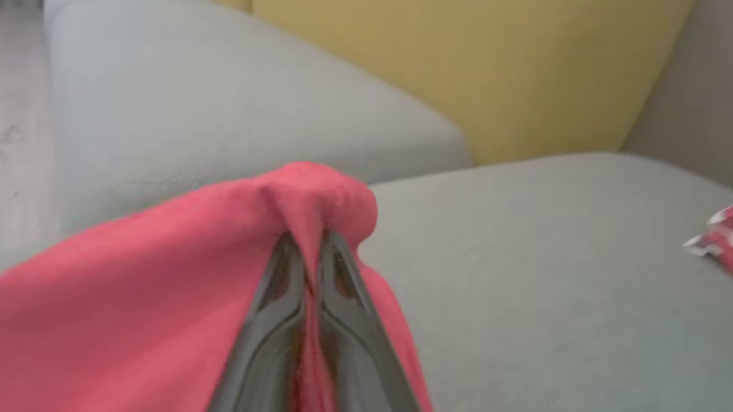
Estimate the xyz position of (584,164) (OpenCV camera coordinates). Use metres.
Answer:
(0.266, -0.052, 0.561)

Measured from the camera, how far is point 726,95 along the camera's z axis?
28.56 inches

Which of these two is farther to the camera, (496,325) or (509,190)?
(509,190)

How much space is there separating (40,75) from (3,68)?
0.197 meters

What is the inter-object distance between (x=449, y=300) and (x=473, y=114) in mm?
522

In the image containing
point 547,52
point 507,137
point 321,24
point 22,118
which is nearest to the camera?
point 547,52

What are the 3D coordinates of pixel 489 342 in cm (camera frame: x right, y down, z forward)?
(6.5, 7.3, 23.6)

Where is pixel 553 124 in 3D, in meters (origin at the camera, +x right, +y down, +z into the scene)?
(0.276, -0.122, 0.676)

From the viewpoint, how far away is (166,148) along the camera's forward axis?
1.455ft

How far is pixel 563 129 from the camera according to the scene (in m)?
0.684

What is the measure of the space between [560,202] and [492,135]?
0.315 metres

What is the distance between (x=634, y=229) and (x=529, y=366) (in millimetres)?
225

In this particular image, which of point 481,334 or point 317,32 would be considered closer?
point 481,334

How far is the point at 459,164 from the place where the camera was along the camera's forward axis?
2.173 feet

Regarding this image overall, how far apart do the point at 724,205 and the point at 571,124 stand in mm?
236

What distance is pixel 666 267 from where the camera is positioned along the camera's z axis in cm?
33.8

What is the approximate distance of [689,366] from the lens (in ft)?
0.820

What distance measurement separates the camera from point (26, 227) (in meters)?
0.778

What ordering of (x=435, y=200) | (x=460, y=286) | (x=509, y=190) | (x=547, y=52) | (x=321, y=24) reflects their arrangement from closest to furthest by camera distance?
(x=460, y=286) < (x=435, y=200) < (x=509, y=190) < (x=547, y=52) < (x=321, y=24)

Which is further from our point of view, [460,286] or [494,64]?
[494,64]

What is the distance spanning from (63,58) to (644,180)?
93.5 cm

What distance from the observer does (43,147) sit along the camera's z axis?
105.1 centimetres

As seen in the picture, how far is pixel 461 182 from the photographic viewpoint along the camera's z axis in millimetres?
436
